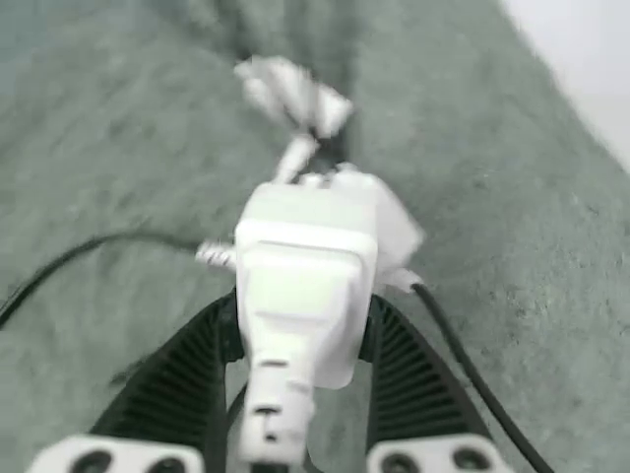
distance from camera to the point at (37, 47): 0.22 m
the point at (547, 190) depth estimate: 0.31 m
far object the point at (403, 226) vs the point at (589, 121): the point at (589, 121)
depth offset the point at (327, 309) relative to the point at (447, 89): -0.18 m
